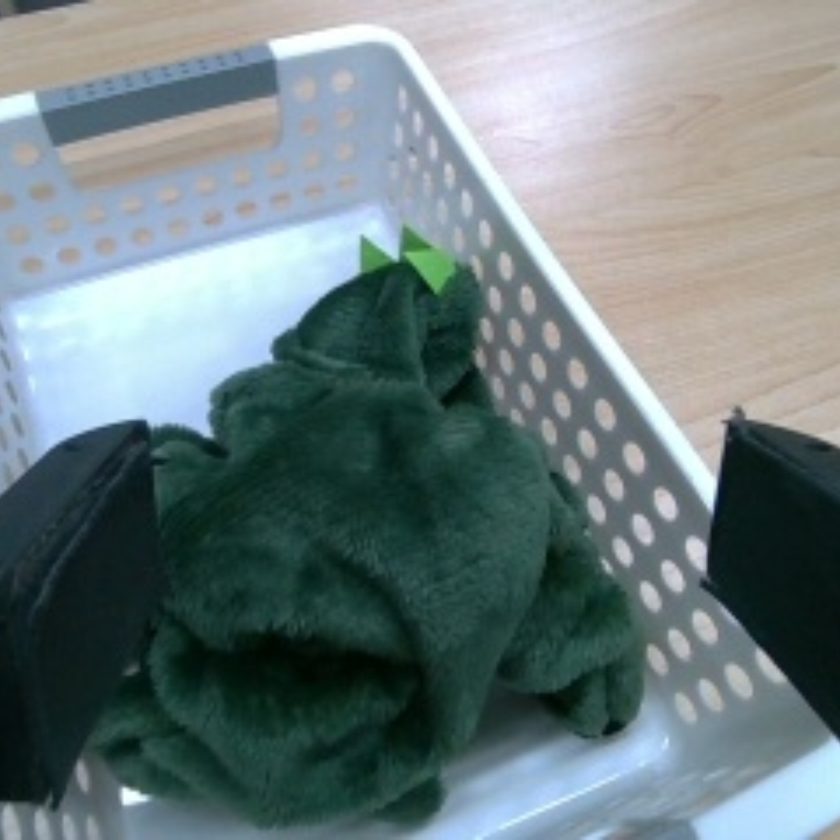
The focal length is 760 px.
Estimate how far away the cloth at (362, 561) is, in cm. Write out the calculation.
Actual size ~ 10.0 cm
Endpoints: (146, 662), (555, 472)
Size in pixels = sqrt((555 - 146)**2 + (662 - 472)**2) = 451 px
Depth = focal length * actual size / size in pixels = 760 * 10.0 / 451 = 16.9 cm
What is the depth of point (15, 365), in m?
0.272
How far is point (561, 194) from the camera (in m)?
0.332
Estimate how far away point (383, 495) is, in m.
0.158
